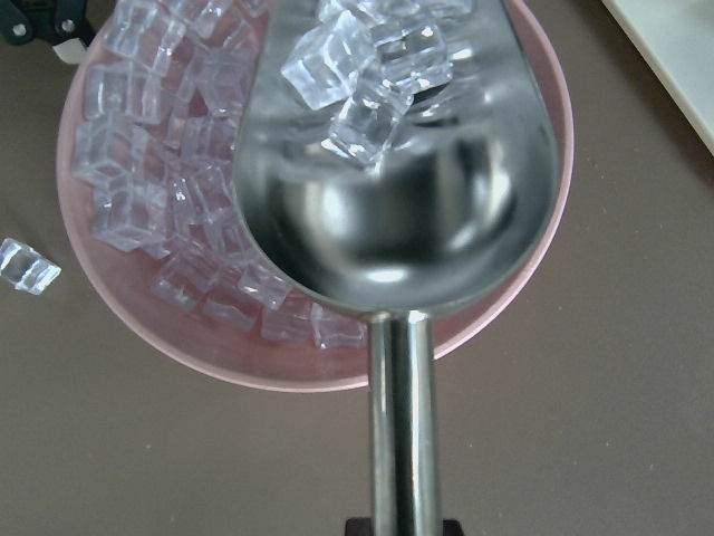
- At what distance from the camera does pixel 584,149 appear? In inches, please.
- about 11.5 inches
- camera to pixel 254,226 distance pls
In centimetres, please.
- about 14.2 centimetres
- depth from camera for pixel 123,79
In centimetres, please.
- about 22.6 centimetres
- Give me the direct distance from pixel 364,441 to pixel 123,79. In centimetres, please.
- about 20.4 centimetres
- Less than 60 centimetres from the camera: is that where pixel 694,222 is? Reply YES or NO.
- YES
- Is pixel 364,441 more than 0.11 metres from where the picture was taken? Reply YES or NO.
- YES
